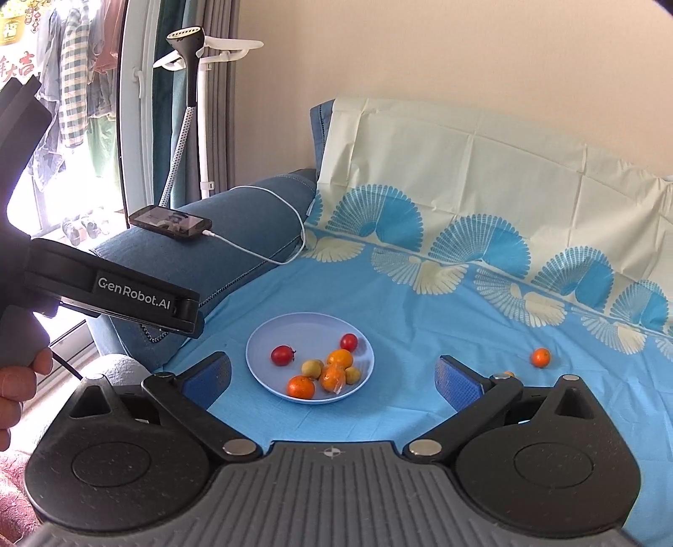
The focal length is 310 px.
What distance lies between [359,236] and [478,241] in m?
0.316

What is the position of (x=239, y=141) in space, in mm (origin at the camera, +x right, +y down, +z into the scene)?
(-366, -554, 1116)

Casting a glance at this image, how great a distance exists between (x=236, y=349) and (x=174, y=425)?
43.7cm

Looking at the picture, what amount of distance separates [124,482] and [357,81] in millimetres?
1050

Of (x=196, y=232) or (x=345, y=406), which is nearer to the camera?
(x=345, y=406)

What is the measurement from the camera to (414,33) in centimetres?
69.4

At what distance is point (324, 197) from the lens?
82.8 centimetres

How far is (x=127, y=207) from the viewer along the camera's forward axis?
1.040m

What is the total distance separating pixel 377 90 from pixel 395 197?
0.370m

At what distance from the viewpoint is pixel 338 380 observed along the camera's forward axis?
0.413m

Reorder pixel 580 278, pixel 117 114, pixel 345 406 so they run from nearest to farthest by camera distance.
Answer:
pixel 345 406 < pixel 580 278 < pixel 117 114

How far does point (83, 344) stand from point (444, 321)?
1241mm

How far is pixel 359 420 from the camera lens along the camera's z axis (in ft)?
1.276

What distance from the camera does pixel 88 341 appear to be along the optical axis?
94.2 cm

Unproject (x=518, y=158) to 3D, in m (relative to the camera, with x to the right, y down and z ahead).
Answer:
(0.460, -0.309, 0.643)

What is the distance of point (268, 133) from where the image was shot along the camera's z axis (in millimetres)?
1059

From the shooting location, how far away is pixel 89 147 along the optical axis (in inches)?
60.66

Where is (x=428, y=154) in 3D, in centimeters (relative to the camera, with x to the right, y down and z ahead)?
(24.1, -32.3, 72.5)

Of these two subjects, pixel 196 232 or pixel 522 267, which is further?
pixel 522 267

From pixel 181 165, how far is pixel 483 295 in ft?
3.173

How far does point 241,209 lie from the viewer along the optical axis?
0.634 metres

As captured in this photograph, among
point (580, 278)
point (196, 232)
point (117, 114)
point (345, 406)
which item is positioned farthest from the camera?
point (117, 114)

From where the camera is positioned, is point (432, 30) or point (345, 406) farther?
point (432, 30)
